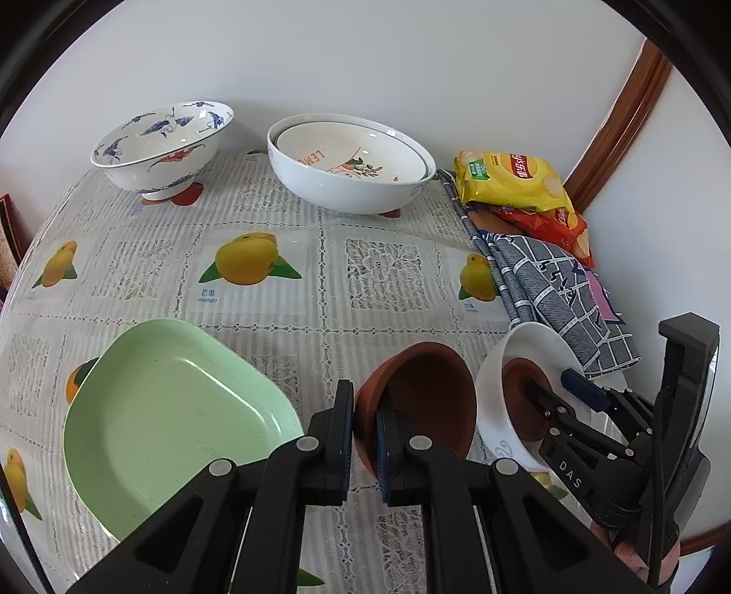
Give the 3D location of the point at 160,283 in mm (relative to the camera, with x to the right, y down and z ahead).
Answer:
(-174, -30, 198)

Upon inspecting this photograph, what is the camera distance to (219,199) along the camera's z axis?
0.268m

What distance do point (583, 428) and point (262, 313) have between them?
0.247 meters

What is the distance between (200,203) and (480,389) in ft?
1.080

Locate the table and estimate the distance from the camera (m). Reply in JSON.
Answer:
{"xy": [378, 273], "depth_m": 0.265}

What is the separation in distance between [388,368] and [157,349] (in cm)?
15.1

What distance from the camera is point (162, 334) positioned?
14.7cm

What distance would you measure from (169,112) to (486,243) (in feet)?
1.550

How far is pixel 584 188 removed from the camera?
1.431 feet

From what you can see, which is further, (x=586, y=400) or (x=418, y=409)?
(x=586, y=400)

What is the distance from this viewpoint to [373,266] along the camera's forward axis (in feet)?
0.871

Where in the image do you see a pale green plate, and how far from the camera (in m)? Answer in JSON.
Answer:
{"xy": [173, 420], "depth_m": 0.142}

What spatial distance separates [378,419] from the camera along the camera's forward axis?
9.0cm

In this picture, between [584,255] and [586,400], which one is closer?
[586,400]

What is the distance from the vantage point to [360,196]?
24.6cm

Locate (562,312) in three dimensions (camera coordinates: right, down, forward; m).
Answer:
(0.200, -0.006, 0.228)

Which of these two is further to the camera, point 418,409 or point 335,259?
point 335,259

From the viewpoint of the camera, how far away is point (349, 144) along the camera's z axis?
33.8 cm

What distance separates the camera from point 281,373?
193mm

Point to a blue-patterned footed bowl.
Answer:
(160,151)

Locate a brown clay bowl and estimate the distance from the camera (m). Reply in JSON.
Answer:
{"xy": [424, 397], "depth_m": 0.134}
